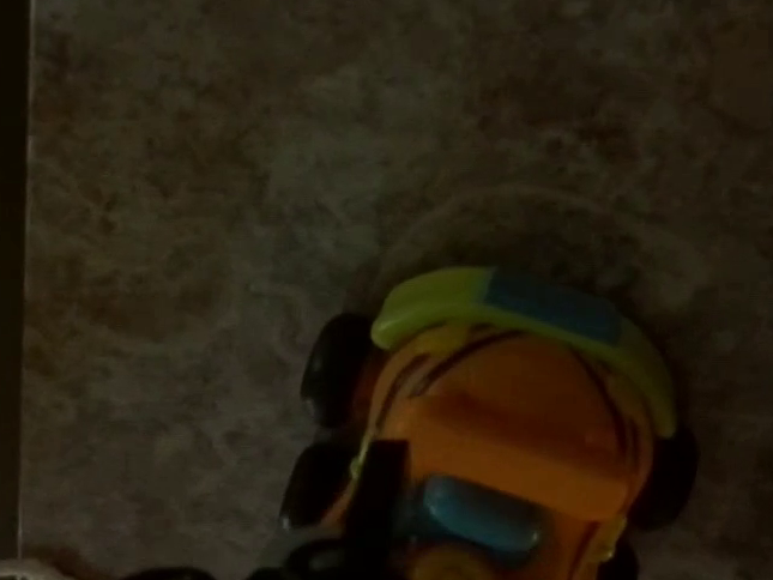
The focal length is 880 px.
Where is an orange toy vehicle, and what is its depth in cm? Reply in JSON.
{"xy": [509, 380], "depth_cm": 17.8}
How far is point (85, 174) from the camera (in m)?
0.221
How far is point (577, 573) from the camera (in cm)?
20.1
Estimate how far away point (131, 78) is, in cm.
20.8
